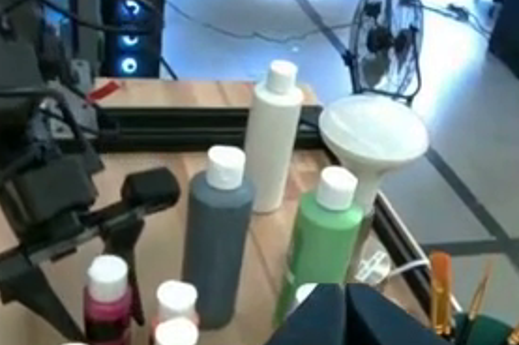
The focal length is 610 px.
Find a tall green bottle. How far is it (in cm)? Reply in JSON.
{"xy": [325, 225], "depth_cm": 44.5}
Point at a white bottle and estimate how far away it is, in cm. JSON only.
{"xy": [274, 115], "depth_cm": 58.9}
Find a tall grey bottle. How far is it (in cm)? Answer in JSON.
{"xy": [220, 186], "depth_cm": 44.5}
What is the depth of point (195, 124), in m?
0.760
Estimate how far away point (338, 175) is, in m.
0.448
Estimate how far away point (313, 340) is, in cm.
8.1
